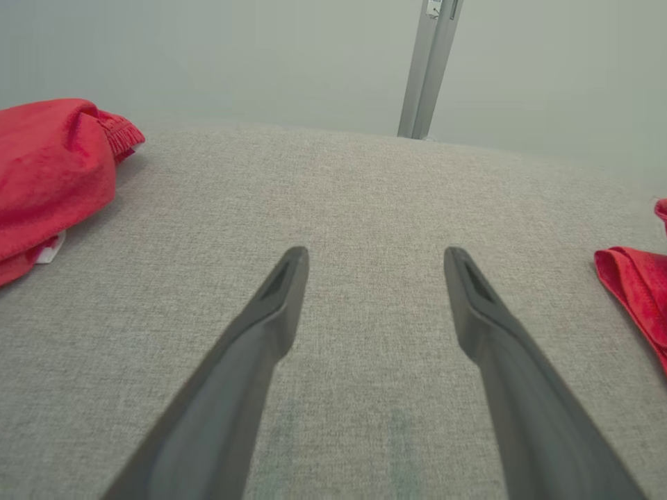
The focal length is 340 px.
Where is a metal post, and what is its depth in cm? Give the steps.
Location: (431, 62)
Edge pixels: (410, 64), (444, 71)
Apparent size = √((444 − 410)² + (71 − 64)²) = 35 px
True size ≈ 7.0 cm
Depth = focal length × true size ÷ apparent size = 340 × 7.0 ÷ 35 = 68.0 cm
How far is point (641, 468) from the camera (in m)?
0.146
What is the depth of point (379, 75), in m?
0.645
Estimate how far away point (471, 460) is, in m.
0.142
